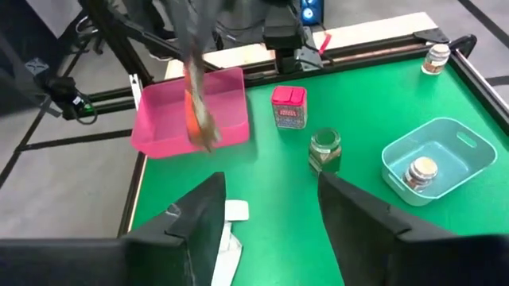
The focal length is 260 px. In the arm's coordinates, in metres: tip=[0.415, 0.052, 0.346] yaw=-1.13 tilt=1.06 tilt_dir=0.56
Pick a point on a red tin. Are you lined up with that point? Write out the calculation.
Red tin: pixel (289, 107)
Spot straight below the gripper: below the picture
Error right in the picture: about 0.003 m
Error up in the picture: about 0.323 m
Picture right, in the arm's axes = (cos(yaw), sin(yaw)) = (cos(-1.13), sin(-1.13)) = (0.427, -0.904)
Picture up, in the arm's axes = (-sin(yaw), cos(yaw)) = (0.904, 0.427)
Move = error right * picture right + error up * picture up = 0.003 * (0.427, -0.904) + 0.323 * (0.904, 0.427) = (0.293, 0.135) m
New position = tip + move = (0.415, 0.052) + (0.293, 0.135) = (0.708, 0.187) m
Length of the move = sqrt(0.293^2 + 0.135^2) = 0.323 m
Lined up (within 0.02 m)? 0.323 >= 0.02, so no
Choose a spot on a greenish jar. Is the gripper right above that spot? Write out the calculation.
Greenish jar: pixel (324, 151)
Spot straight below the gripper: below the picture
Error right in the picture: about 0.051 m
Error up in the picture: about 0.187 m
Picture right, in the arm's axes = (cos(yaw), sin(yaw)) = (cos(-1.13), sin(-1.13)) = (0.427, -0.904)
Picture up, in the arm's axes = (-sin(yaw), cos(yaw)) = (0.904, 0.427)
Move = error right * picture right + error up * picture up = 0.051 * (0.427, -0.904) + 0.187 * (0.904, 0.427) = (0.191, 0.034) m
New position = tip + move = (0.415, 0.052) + (0.191, 0.034) = (0.606, 0.086) m
Length of the move = sqrt(0.191^2 + 0.034^2) = 0.194 m
Lined up (within 0.02 m)? 0.194 >= 0.02, so no
